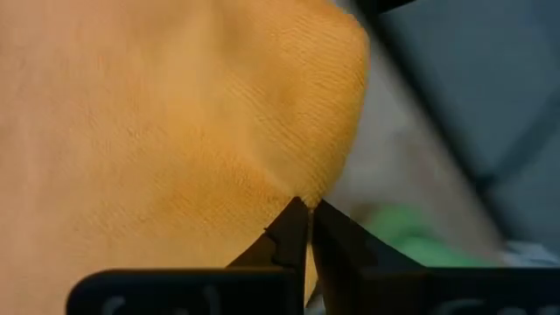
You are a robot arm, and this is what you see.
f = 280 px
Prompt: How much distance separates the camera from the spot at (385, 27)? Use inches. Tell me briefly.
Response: The spot at (385, 27) lies at roughly 6.8 in from the camera.

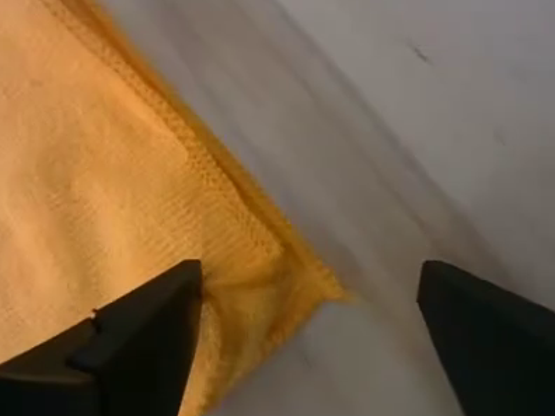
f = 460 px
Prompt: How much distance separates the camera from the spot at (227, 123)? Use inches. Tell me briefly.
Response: The spot at (227, 123) lies at roughly 4.5 in from the camera.

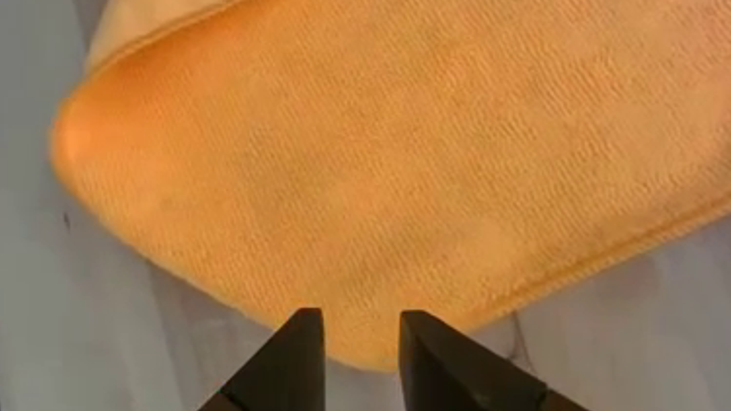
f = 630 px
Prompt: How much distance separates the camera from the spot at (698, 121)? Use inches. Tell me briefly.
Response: The spot at (698, 121) lies at roughly 8.1 in from the camera.

